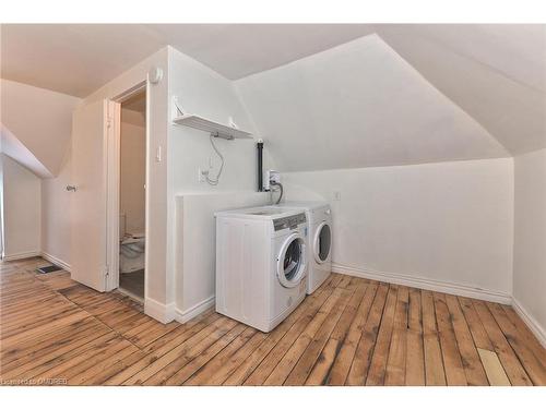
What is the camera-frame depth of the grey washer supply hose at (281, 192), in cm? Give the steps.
Opposite edges: (273, 180), (279, 203)
Real size parallel to the image plane ≈ 30.1 cm
Size in the image = sqrt((279 - 273)^2 + (203 - 180)^2) = 24 px
Focal length ≈ 220 px
Distance from the camera = focal length * real size / size in the image = 220 * 30.1 / 24 = 275.9 cm
